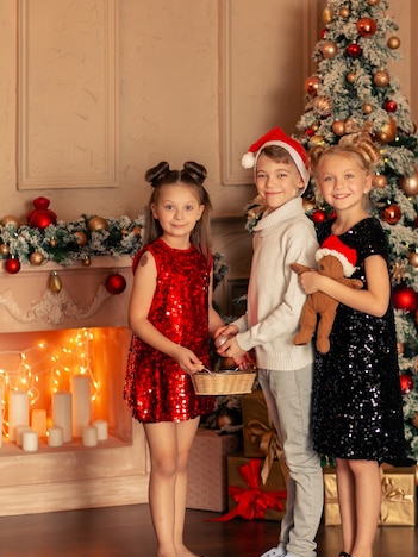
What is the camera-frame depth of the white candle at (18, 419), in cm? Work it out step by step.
Opposite edges: (16, 390), (16, 441)
Real size across the line of sight ≈ 21.3 cm
Size in pixels = 441 - 390 = 51 px
Focal length ≈ 1250 px
Depth = focal length · real size / size in pixels = 1250 · 21.3 / 51 = 522.1 cm
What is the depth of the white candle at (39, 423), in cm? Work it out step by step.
Opposite edges: (39, 409), (39, 437)
Real size across the line of sight ≈ 12.2 cm
Size in pixels = 437 - 409 = 28 px
Depth = focal length · real size / size in pixels = 1250 · 12.2 / 28 = 544.6 cm
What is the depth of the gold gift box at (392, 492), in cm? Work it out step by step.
Opposite edges: (324, 495), (416, 496)
Real size across the line of sight ≈ 35.2 cm
Size in pixels = √((416 - 324)² + (496 - 495)²) = 92 px
Depth = focal length · real size / size in pixels = 1250 · 35.2 / 92 = 478.3 cm
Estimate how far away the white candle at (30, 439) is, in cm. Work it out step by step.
Opposite edges: (30, 429), (30, 452)
Real size across the line of sight ≈ 9.6 cm
Size in pixels = 452 - 429 = 23 px
Depth = focal length · real size / size in pixels = 1250 · 9.6 / 23 = 521.7 cm
